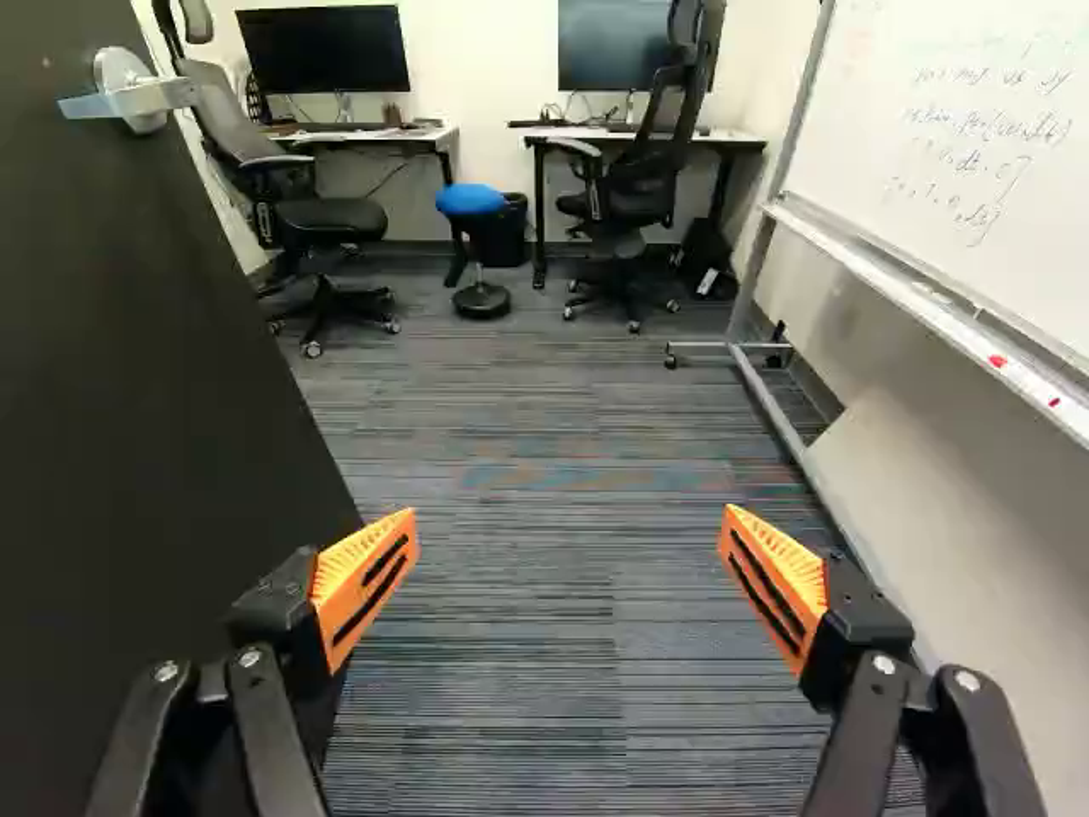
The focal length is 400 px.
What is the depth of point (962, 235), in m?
0.724
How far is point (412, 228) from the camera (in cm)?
280.2
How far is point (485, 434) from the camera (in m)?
1.474
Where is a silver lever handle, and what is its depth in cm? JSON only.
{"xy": [138, 97], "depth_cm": 37.1}
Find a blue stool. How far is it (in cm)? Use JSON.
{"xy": [473, 208], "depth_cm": 176.6}
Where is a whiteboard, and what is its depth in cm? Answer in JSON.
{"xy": [943, 140], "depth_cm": 75.4}
